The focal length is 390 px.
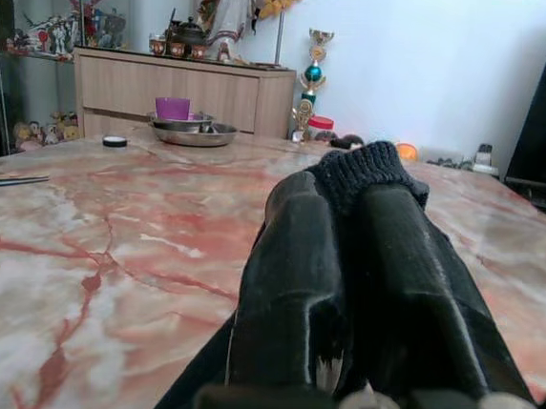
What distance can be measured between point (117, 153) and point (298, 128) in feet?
3.14

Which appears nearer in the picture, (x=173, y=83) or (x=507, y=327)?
(x=507, y=327)

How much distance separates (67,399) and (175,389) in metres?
0.18

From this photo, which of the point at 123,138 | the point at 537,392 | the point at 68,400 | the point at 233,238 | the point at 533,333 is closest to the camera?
the point at 68,400

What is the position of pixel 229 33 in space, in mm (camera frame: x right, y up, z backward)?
(-155, 611, -1362)

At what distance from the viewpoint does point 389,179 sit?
3.07 inches

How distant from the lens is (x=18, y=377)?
0.745 ft

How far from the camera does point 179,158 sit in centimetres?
72.6

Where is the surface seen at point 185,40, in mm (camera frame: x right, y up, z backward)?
(-268, 505, -1173)

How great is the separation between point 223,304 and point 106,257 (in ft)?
0.42

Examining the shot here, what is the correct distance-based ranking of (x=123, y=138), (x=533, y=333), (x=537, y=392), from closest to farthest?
(x=537, y=392) → (x=533, y=333) → (x=123, y=138)

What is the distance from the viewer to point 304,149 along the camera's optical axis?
36.92 inches

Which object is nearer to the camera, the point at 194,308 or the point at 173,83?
the point at 194,308

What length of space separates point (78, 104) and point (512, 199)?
1.23m

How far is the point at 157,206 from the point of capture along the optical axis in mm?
491

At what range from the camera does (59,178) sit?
544mm

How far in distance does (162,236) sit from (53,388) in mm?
203

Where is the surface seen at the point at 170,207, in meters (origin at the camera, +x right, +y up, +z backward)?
(-0.131, -0.003, -0.492)

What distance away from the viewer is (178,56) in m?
1.15

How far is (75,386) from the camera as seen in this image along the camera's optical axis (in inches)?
8.87

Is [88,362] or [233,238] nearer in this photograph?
[88,362]

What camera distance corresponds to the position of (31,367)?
0.23m

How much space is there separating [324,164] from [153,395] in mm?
204
